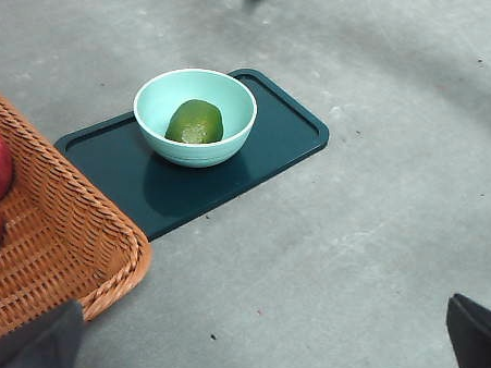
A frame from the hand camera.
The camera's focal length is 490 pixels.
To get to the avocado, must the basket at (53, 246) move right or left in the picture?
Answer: Right
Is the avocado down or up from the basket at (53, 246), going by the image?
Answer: Up
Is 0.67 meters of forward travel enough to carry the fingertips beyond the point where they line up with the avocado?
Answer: Yes
